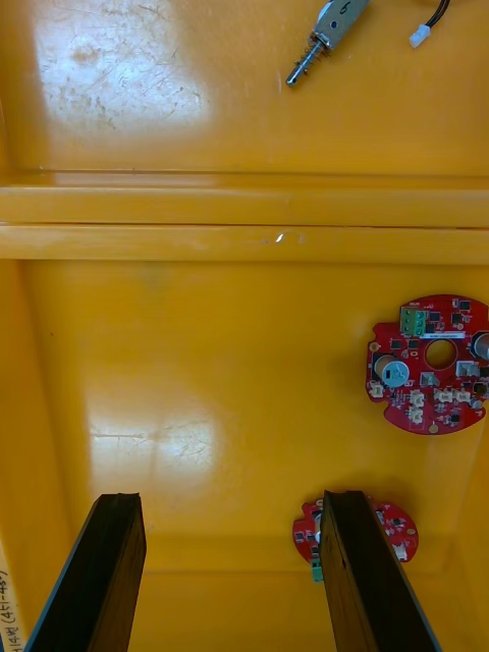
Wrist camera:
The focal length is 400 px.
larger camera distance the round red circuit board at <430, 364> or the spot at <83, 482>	The spot at <83, 482>.
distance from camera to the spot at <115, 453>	284 millimeters.
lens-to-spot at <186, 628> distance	298 millimeters.
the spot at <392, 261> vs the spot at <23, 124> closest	The spot at <392, 261>.
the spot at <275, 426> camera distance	275 millimeters.
